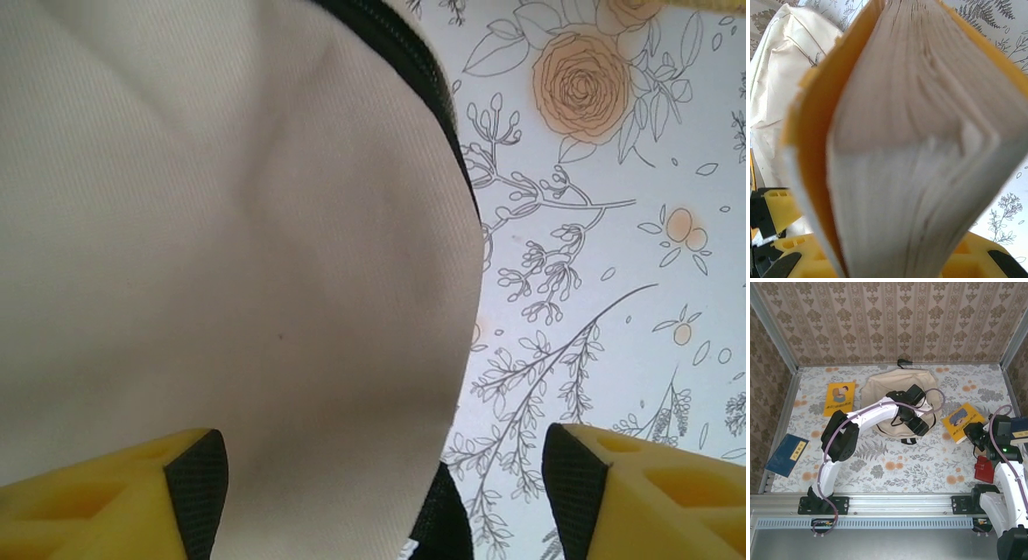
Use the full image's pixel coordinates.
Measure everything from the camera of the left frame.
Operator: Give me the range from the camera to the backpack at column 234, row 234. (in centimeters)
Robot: Depth: 13.4 centimeters.
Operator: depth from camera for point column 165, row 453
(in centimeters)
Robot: Depth: 8.0 centimeters.
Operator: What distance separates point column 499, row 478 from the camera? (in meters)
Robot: Maybe 0.165 meters.
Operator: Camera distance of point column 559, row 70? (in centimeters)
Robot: It's roughly 15.8 centimeters from the lens.
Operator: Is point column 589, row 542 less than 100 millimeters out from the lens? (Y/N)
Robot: Y.
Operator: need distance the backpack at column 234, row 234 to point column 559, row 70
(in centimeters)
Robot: It's about 12.4 centimeters.
